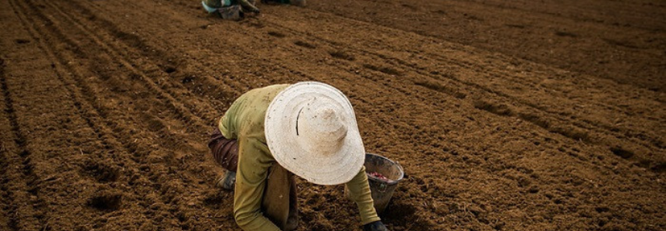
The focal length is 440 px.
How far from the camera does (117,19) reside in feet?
21.0

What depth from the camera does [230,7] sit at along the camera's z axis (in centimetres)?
661

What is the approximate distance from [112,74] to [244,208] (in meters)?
3.22

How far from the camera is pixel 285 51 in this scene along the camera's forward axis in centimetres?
540

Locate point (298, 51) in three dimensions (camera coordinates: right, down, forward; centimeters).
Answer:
(-42, -79, 542)

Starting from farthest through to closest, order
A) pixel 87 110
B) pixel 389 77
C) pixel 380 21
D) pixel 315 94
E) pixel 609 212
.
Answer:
pixel 380 21 → pixel 389 77 → pixel 87 110 → pixel 609 212 → pixel 315 94

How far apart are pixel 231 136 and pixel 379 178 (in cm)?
88

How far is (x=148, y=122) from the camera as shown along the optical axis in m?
3.67

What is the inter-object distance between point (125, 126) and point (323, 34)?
3283 mm

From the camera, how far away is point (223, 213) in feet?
8.95

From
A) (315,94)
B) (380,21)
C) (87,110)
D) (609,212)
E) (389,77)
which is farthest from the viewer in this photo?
(380,21)

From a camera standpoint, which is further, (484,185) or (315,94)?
(484,185)

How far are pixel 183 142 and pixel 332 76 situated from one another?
6.13 feet

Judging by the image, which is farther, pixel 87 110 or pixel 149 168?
pixel 87 110

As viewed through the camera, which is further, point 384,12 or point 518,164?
point 384,12

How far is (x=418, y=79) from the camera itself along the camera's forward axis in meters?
4.73

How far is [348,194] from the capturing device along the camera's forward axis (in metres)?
2.81

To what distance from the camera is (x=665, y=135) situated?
152 inches

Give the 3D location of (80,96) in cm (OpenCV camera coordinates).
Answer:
(-234, -18, 405)

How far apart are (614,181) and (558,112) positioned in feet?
3.48

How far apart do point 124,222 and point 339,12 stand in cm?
573

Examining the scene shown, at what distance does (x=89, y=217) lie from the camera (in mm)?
2656

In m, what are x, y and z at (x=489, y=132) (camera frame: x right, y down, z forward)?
(1.34, 0.14, 3.76)
